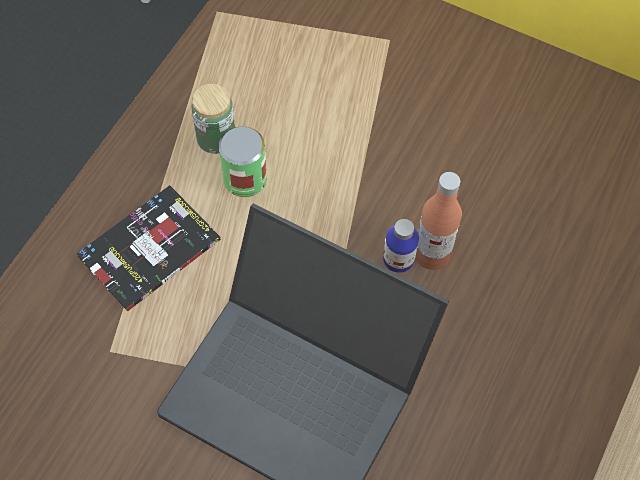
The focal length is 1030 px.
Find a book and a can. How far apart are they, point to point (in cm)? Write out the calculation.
Book: pixel (148, 247), depth ≈ 167.1 cm
Can: pixel (243, 161), depth ≈ 163.4 cm
Gap across the image ≈ 20.9 cm
Depth gap = 167.1 - 163.4 = 3.7 cm
Straight-line distance = √(gap across the image² + depth gap²) = √(20.9² + 3.7²) = 21.2 cm
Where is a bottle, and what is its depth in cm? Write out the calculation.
Location: (439, 224)
Edge pixels: (421, 216), (458, 225)
Apparent size = √((458 - 421)² + (225 - 216)²) = 38 px
Physical size ≈ 5.9 cm
Distance from the camera = focal length · physical size / apparent size = 1030 · 5.9 / 38 = 159.9 cm
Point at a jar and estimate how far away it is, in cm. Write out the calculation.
Location: (211, 115)
Edge pixels: (194, 121), (233, 115)
Apparent size = √((233 - 194)² + (121 - 115)²) = 39 px
Physical size ≈ 6.4 cm
Distance from the camera = focal length · physical size / apparent size = 1030 · 6.4 / 39 = 169.0 cm
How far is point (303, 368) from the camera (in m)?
1.58
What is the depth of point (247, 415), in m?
1.54
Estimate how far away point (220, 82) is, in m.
1.84
